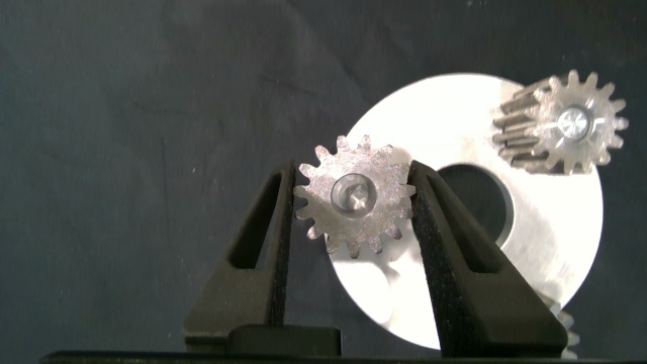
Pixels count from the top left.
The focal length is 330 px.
<question>At what distance from the camera does the white disc at (551,258) appear? If it isn't there, say "NOT_FOUND".</question>
<answer>16.7 centimeters.</answer>
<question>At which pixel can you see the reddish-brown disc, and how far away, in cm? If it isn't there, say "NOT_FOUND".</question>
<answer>NOT_FOUND</answer>
<question>What depth does the camera see pixel (627,79) at?</question>
<answer>16.9 centimeters.</answer>
